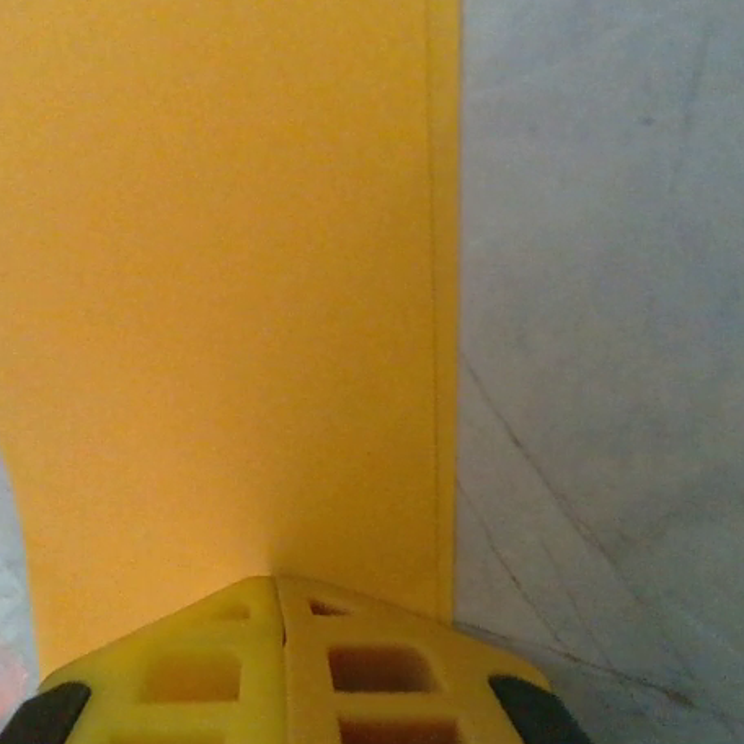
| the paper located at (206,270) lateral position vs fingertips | Left 9 millimeters. |
